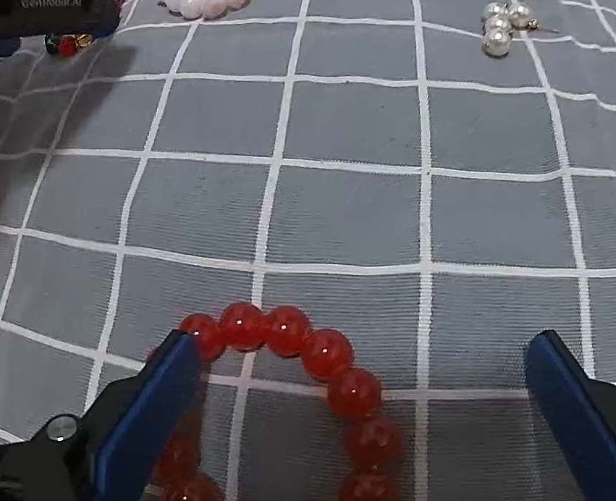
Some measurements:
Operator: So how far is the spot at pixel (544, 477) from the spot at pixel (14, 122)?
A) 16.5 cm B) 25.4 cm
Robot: B
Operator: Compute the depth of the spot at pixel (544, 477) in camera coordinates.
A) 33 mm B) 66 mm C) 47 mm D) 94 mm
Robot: D
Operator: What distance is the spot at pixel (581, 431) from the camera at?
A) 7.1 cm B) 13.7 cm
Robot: A
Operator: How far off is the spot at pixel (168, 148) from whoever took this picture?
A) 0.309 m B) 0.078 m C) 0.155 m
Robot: C
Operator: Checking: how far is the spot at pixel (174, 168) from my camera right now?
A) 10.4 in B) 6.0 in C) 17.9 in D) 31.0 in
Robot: B
